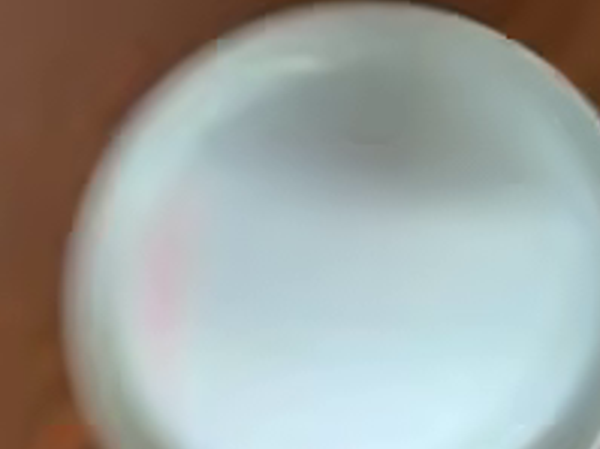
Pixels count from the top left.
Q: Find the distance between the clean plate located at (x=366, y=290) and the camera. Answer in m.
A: 0.330 m
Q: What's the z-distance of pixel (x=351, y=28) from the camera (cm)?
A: 35.8 cm
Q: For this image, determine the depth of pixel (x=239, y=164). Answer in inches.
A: 14.1 in
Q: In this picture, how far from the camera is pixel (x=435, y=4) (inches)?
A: 14.0 in
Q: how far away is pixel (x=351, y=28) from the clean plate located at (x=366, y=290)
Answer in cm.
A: 9.7 cm
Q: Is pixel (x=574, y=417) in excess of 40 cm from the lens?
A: no
